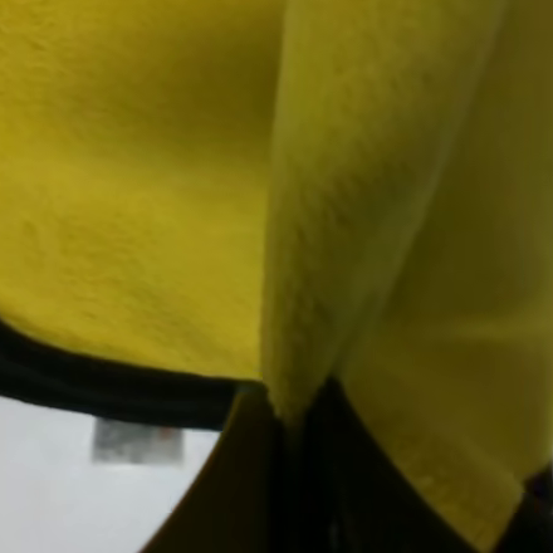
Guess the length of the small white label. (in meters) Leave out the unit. 0.025
